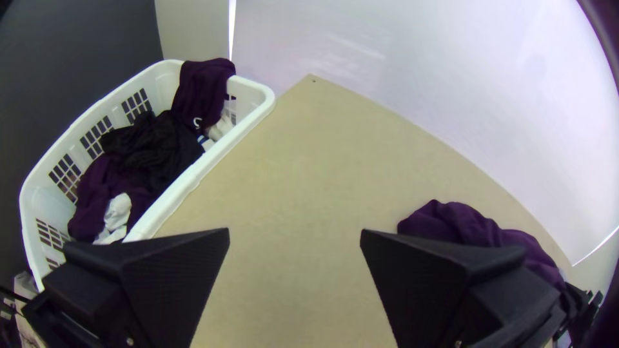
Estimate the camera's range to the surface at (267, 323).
Looks like 19 centimeters.
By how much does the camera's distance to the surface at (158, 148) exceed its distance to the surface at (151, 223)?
The surface at (158, 148) is 19 centimeters farther back.
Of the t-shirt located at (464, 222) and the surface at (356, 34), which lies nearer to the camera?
the t-shirt located at (464, 222)
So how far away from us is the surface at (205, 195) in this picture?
27 centimeters or so.
